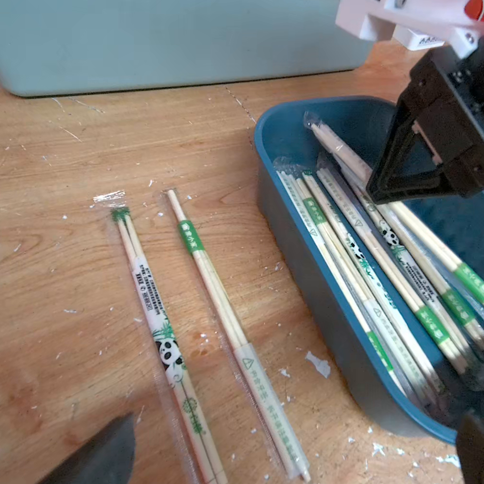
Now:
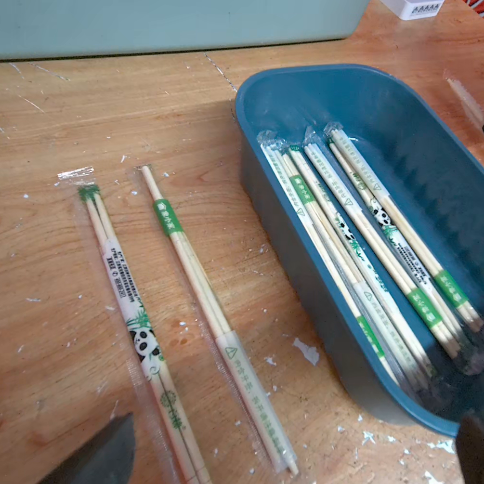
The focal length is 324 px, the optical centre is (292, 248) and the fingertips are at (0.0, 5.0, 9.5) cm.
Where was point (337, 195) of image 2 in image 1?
[347, 217]
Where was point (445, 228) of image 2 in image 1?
[452, 247]
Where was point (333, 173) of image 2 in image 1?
[343, 195]
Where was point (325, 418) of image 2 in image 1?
[336, 429]
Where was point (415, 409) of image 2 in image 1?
[422, 418]
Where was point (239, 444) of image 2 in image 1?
[255, 451]
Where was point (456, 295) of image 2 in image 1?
[463, 313]
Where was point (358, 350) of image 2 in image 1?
[366, 361]
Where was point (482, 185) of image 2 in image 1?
out of view
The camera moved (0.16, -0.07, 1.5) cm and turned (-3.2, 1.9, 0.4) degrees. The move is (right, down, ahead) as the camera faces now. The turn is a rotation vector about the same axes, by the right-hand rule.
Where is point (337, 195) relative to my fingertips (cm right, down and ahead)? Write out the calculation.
In image 1: (347, 217)
Lens distortion: small
Corrected for the turn = (347, 217) rotated by (3.2, -1.9, -0.4) degrees = (336, 198)
Shift in y = 198 − 195 = 3 px, too small to triangulate
Estimated depth ≈ 26.8 cm
Right of the camera ≈ 3.7 cm
Down from the camera ≈ -4.1 cm
Offset = (right, down, depth) − fingertips = (3.7, -4.1, 26.8) − (0.0, 5.0, 9.5) = (3.7, -9.1, 17.3) cm
If I closed now, would that point be between the fingertips? no
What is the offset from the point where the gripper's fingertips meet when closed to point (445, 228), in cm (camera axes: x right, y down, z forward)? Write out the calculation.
In image 1: (452, 247)
Lens distortion: small
Corrected for the turn = (452, 247) rotated by (3.2, -1.9, -0.4) degrees = (439, 228)
Shift in x = 439 − 445 = -6 px, too small to triangulate
Estimated depth ≈ 27.1 cm
Right of the camera = (x − centre x) × depth ÷ focal length = (445 − 292) × 27.1 ÷ 324 = 12.8 cm
Down from the camera = (y − centre y) × depth ÷ focal length = (228 − 248) × 27.1 ÷ 324 = -1.7 cm
Offset = (right, down, depth) − fingertips = (12.8, -1.7, 27.1) − (0.0, 5.0, 9.5) = (12.8, -6.7, 17.6) cm
If I closed now, would that point be between the fingertips? no
